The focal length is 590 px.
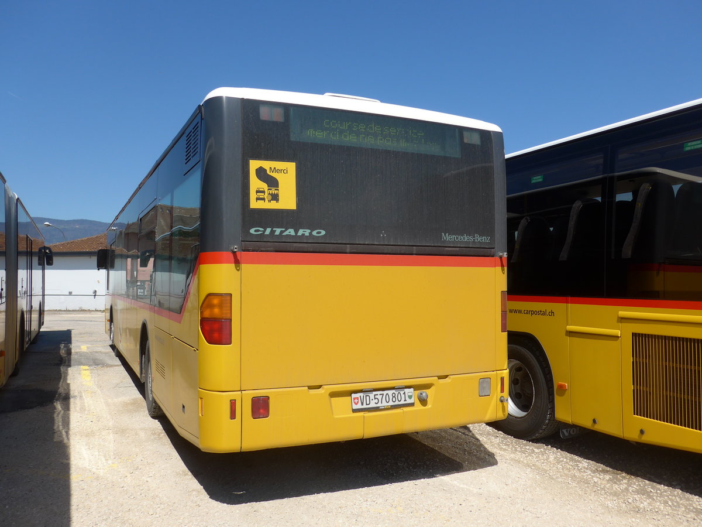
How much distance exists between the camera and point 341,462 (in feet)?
17.6

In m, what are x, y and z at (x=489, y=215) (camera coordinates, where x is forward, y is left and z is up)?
(5.11, -1.19, 0.42)

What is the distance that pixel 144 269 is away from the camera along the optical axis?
7.12 metres

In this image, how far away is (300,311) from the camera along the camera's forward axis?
4.38 meters

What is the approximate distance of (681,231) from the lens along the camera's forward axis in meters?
4.54

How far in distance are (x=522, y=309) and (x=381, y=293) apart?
2132 millimetres

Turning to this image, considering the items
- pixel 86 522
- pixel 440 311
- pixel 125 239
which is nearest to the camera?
pixel 86 522

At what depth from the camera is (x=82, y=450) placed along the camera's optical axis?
18.9 feet

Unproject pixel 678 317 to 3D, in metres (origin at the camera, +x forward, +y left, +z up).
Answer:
(4.48, -2.49, -0.41)

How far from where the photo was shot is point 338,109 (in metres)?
4.56

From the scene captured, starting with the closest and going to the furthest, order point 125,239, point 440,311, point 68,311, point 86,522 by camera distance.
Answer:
point 86,522 < point 440,311 < point 125,239 < point 68,311

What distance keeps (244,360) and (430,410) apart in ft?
5.21

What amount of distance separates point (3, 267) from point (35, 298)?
22.2 ft

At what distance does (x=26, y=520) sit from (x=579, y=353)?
4617 millimetres

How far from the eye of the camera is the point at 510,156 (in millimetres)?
6539

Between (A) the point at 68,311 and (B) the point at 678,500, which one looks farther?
(A) the point at 68,311

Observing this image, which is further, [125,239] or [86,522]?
[125,239]

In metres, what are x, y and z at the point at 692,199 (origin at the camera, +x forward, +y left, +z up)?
(4.45, -2.57, 0.48)

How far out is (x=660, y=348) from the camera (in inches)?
183

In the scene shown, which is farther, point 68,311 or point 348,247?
point 68,311

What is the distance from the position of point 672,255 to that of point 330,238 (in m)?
2.64

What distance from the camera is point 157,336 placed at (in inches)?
241

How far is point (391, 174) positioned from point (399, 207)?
10.7 inches
